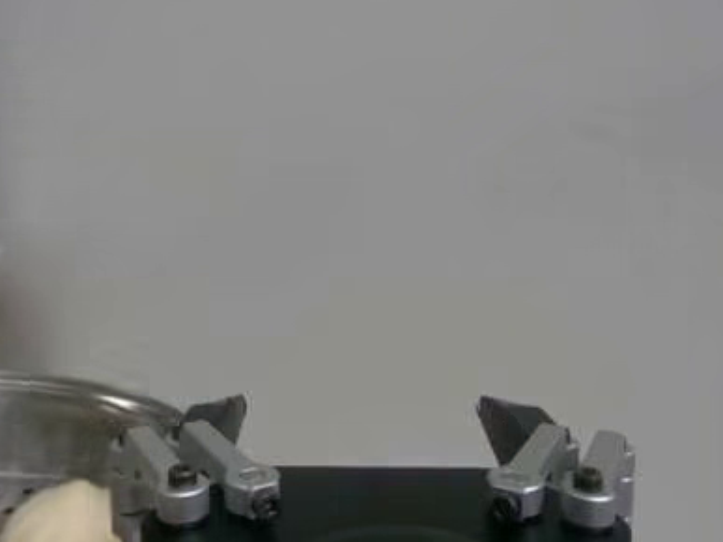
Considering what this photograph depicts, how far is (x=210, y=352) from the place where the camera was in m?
0.675

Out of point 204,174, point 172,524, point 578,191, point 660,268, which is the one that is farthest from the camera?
point 204,174

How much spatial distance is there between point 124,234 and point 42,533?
0.518 meters

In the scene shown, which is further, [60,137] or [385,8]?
[60,137]

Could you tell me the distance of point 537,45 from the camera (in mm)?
452

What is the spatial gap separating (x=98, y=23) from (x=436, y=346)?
684 millimetres

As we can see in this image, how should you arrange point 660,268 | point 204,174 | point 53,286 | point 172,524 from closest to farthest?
point 172,524 < point 660,268 < point 204,174 < point 53,286

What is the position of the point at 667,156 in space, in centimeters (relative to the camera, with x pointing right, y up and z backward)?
(19.6, 7.4, -39.7)

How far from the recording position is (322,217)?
1.893 ft

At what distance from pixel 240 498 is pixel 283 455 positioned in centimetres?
48.3

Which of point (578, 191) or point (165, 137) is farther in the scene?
point (165, 137)

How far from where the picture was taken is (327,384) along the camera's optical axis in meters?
0.570

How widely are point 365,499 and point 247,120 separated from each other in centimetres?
55.0

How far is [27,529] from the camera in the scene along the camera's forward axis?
32.3 cm

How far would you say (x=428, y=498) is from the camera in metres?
0.155

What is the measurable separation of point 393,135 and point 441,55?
3.00 inches

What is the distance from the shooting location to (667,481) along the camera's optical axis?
393mm

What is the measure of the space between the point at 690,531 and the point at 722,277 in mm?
158

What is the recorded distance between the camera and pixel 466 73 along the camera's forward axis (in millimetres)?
487

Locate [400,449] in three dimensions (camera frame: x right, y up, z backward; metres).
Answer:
(0.033, -0.150, -0.519)

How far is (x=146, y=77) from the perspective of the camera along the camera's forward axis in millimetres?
761

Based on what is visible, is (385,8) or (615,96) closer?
(615,96)

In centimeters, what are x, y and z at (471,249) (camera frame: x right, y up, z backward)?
(8.5, 1.7, -48.0)
